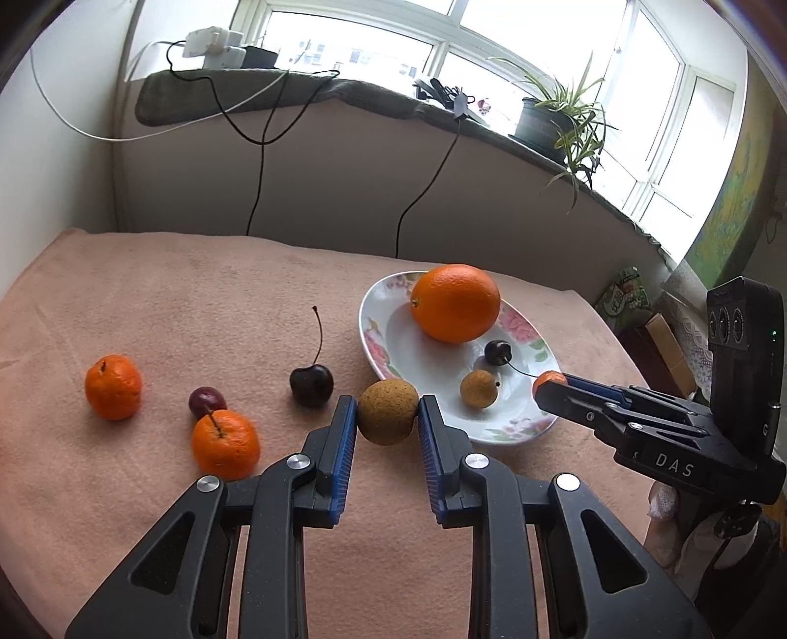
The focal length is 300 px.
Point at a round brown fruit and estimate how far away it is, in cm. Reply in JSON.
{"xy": [387, 412], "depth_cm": 11.0}
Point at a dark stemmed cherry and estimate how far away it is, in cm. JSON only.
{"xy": [311, 385], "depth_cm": 17.2}
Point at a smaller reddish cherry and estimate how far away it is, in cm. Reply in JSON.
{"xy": [207, 401], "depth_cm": 14.3}
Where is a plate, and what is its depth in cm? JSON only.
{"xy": [374, 344], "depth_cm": 20.1}
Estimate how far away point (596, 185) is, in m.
1.32
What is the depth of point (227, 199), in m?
0.37
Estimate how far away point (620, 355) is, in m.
0.37
